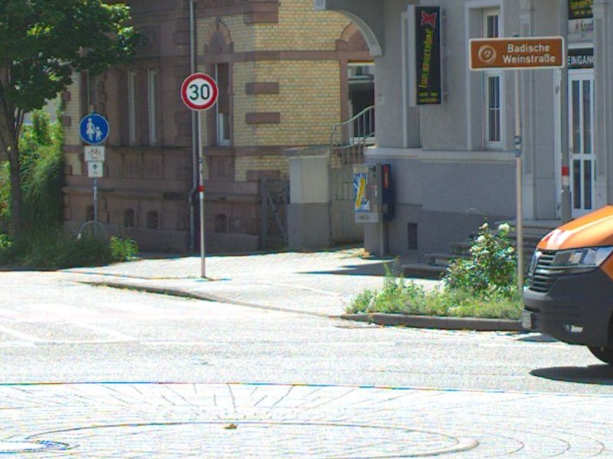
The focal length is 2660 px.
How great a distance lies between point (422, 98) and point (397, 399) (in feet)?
94.6

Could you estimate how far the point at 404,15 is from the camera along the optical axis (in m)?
46.8

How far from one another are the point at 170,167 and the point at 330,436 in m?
43.4

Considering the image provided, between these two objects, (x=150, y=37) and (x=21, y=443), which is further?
(x=150, y=37)

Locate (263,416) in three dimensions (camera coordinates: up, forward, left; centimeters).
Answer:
(-113, 1615, 26)

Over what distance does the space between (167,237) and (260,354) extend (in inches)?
1382

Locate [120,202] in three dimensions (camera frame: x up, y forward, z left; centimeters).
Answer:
(63, 6109, 428)

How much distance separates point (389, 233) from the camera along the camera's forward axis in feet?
156

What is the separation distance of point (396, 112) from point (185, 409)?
3096 cm

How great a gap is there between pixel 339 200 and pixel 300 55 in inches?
163

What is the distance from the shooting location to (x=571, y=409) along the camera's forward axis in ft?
56.2

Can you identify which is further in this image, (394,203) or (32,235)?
(32,235)

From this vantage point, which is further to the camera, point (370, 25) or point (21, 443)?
point (370, 25)

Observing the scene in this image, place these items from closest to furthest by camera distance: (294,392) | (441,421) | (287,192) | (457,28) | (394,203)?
(441,421) < (294,392) < (457,28) < (394,203) < (287,192)

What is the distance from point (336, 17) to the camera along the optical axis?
5329 centimetres

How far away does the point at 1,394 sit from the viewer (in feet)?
58.4

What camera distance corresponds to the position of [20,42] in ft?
180

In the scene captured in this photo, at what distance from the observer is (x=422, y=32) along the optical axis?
152 feet

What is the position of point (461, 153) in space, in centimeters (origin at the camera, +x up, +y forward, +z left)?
(121, 4263, -249)

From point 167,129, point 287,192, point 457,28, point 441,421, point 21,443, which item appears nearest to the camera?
point 21,443

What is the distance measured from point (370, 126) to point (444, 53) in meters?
11.7

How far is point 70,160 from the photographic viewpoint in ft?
207

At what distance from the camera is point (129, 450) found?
1369cm
